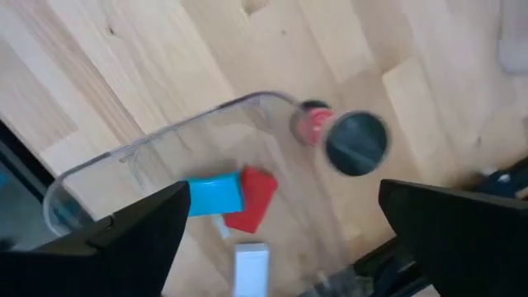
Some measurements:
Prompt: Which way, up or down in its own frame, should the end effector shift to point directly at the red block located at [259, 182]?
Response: down

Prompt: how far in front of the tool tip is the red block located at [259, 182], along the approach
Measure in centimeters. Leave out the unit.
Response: 14.1

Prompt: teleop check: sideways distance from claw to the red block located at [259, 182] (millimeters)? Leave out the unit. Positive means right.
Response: -14

